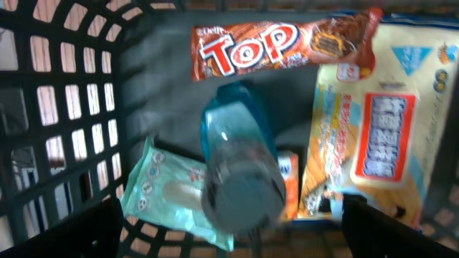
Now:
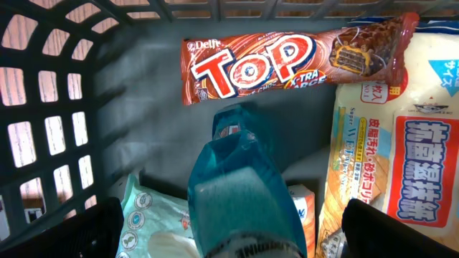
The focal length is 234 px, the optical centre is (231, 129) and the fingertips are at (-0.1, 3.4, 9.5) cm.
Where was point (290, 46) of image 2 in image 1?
[279, 33]
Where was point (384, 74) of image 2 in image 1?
[355, 57]
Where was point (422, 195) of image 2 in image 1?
[384, 156]
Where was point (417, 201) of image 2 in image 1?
[380, 162]
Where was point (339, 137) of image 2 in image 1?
[319, 109]
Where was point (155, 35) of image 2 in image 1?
[171, 23]
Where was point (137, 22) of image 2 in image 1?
[156, 12]
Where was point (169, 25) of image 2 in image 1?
[182, 15]
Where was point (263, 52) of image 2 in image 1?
[258, 38]
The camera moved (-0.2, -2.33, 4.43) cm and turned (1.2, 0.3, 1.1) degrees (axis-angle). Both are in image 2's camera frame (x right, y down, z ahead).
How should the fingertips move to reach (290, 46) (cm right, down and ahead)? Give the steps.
Same point in image 1: (279, 33)
Lens distortion: small
Without the rotation = (279, 33) rotated by (-1.2, -0.3, -1.1) degrees = (276, 38)
Shift in x = 276 − 290 = -14 px
Pixels from centre = 276 − 231 = 45 px
Depth = (focal length × move right − pixels from centre × move ahead) ÷ shift = (234 × (-0.2) − 45 × 4.43) ÷ (-14) = (-46.8 − 199.35) ÷ (-14) = -246.15 ÷ (-14) = 17.6 cm
Right of the camera = (x − centre x) × depth ÷ focal length = (290 − 231) × 17.6 ÷ 234 = 4.4 cm
Down from the camera = (y − centre y) × depth ÷ focal length = (46 − 129) × 17.6 ÷ 234 = -6.2 cm
Offset = (right, down, depth) − fingertips = (4.4, -6.2, 17.6) − (-0.1, 3.4, 9.5) = (4.5, -9.6, 8.1) cm
Between the fingers? no
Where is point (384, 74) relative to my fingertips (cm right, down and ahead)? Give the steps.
Same point in image 1: (355, 57)
Lens distortion: small
Without the rotation = (355, 57) rotated by (-1.2, -0.3, -1.1) degrees = (351, 60)
Shift in x = 351 − 384 = -33 px
Pixels from centre = 351 − 231 = 120 px
Depth = (focal length × move right − pixels from centre × move ahead) ÷ shift = (234 × (-0.2) − 120 × 4.43) ÷ (-33) = (-46.8 − 531.6) ÷ (-33) = -578.4 ÷ (-33) = 17.5 cm
Right of the camera ≈ 11.6 cm
Down from the camera ≈ -4.2 cm
Offset = (right, down, depth) − fingertips = (11.6, -4.2, 17.5) − (-0.1, 3.4, 9.5) = (11.7, -7.6, 8.0) cm
Between the fingers? no
